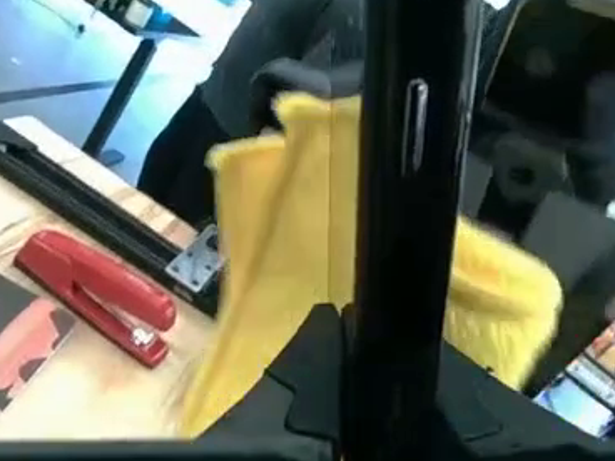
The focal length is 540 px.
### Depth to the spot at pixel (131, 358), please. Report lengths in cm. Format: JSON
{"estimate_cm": 58.2}

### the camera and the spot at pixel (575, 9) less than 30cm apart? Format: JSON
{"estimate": true}

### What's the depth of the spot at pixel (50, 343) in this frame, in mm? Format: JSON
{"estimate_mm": 514}

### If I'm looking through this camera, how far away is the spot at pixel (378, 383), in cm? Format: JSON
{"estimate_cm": 7.1}

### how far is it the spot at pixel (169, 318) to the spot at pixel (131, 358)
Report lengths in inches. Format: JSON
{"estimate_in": 2.4}

